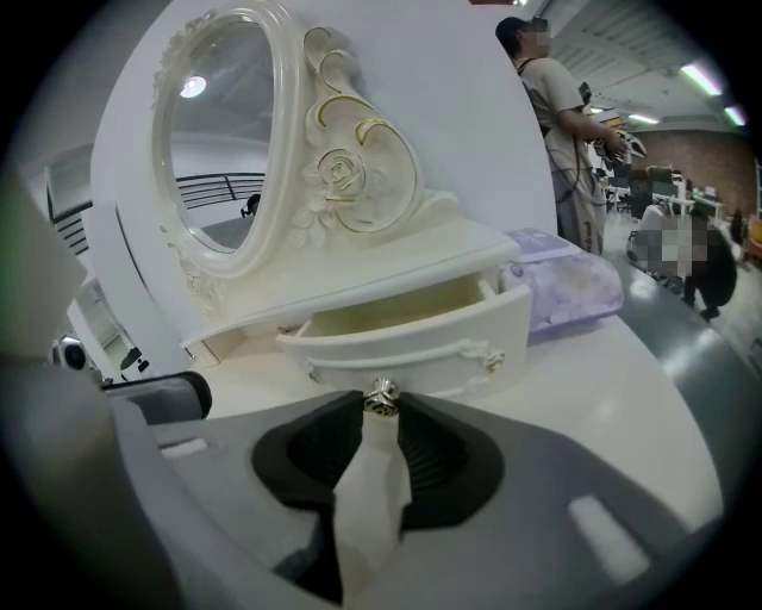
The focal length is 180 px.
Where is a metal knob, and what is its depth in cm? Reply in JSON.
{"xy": [382, 399], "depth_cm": 8.5}
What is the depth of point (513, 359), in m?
0.090
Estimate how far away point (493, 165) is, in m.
0.172
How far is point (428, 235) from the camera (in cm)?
18.9
